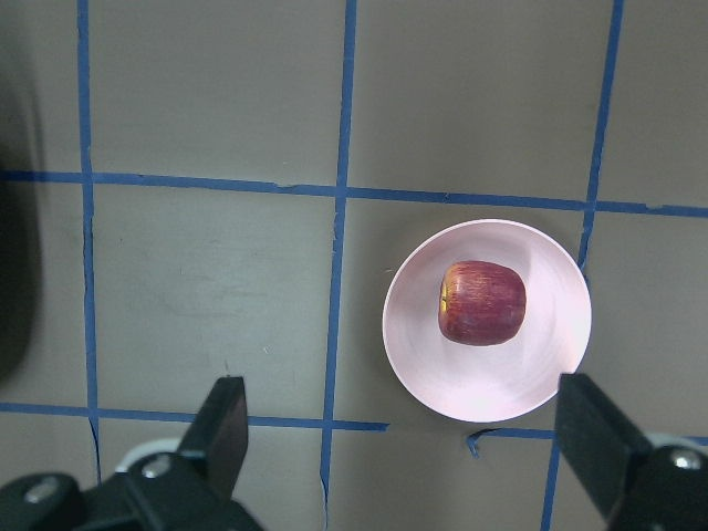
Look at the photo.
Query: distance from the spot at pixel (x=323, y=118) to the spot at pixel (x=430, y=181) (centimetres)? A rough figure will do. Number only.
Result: 12
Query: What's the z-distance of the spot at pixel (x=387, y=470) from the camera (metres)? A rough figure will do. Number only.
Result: 0.54
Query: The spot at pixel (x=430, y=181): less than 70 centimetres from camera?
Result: yes
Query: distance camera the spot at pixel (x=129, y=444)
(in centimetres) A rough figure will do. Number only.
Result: 53
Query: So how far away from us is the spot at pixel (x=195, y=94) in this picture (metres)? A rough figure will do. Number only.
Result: 0.47
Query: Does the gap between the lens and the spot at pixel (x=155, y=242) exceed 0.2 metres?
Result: yes
